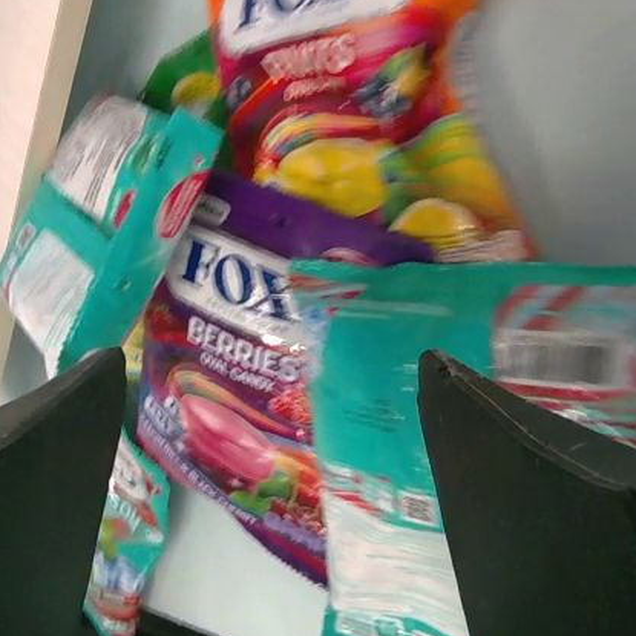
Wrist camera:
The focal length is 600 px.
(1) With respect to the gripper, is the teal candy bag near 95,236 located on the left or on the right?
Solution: left
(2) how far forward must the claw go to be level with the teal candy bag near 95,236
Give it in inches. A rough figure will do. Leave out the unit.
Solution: 4
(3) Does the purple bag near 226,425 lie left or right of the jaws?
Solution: left
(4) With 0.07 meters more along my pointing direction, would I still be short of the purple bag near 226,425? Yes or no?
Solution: No
